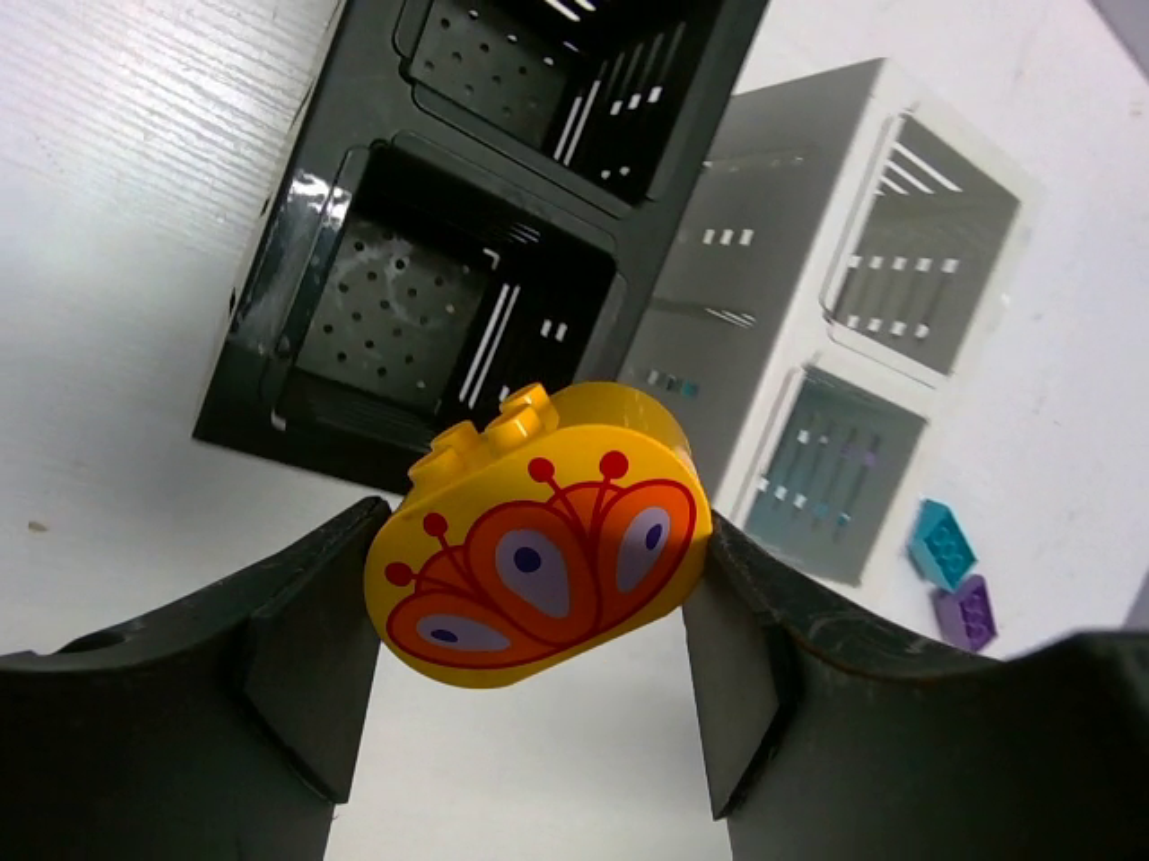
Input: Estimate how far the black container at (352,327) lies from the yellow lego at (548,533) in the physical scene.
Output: 19.6cm
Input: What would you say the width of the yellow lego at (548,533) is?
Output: 6.2cm
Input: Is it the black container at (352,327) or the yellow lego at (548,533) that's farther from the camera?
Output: the black container
